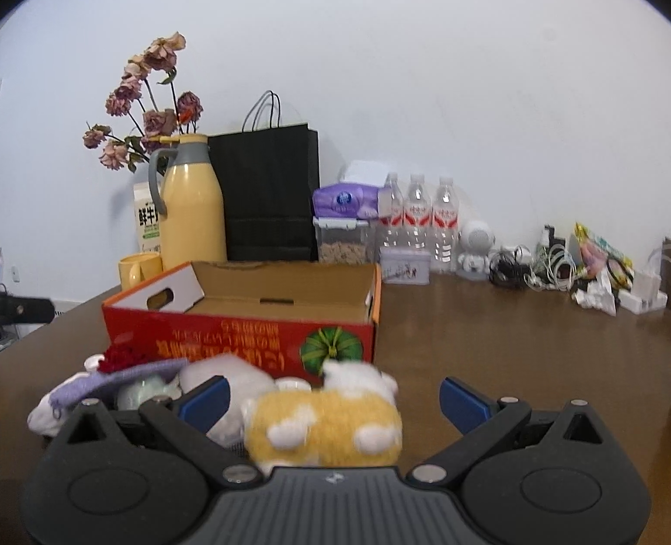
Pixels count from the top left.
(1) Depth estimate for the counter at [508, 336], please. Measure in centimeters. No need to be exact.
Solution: 40
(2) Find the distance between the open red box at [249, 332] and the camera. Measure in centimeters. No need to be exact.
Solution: 30
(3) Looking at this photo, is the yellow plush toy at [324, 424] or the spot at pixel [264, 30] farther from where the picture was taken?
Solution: spot at pixel [264, 30]
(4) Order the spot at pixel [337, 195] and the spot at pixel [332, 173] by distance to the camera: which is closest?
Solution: spot at pixel [337, 195]
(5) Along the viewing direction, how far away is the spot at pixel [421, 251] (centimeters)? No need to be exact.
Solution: 65
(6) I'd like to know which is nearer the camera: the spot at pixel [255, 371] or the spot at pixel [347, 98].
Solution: spot at pixel [255, 371]
